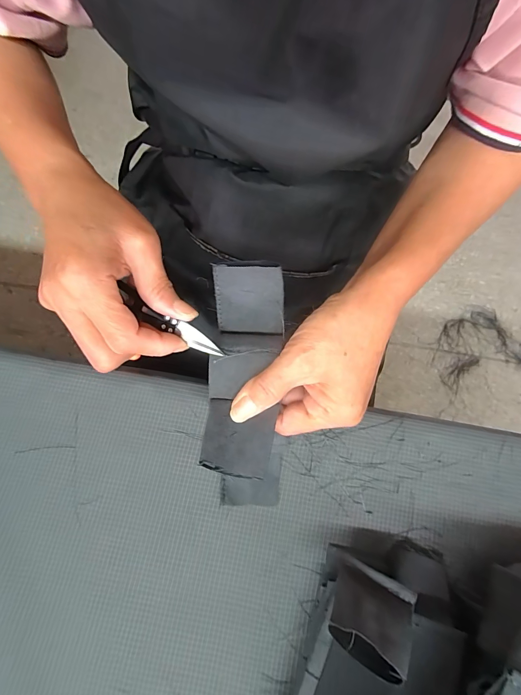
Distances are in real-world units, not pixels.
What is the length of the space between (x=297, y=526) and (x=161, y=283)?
0.649 ft

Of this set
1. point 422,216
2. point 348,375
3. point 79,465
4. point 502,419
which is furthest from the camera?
point 502,419

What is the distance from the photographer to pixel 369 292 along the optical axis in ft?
0.608

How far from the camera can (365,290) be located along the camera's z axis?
0.612 feet

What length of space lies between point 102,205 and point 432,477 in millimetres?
293

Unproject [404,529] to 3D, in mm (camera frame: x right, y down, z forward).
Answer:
(107, 136, 249)

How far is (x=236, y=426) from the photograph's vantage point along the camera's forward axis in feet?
0.662

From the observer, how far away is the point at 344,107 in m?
0.197

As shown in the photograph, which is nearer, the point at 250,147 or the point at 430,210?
the point at 430,210

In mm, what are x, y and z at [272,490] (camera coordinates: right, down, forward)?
(9, 107, 252)

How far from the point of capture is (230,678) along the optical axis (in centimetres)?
22.5

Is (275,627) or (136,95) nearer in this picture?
(275,627)

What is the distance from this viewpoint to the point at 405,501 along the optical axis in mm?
255

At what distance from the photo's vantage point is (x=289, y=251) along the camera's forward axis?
313mm

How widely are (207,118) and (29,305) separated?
3.915 ft

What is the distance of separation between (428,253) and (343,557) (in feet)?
0.670

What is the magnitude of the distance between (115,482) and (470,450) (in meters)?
0.281

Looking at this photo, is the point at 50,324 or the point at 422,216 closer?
the point at 422,216

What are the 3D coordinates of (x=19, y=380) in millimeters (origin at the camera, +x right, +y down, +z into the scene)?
(-199, 28, 276)

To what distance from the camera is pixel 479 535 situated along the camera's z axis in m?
0.256

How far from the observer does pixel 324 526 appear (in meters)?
0.248

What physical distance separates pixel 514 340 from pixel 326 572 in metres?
1.300

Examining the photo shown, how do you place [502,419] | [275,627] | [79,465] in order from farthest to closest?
[502,419] → [79,465] → [275,627]
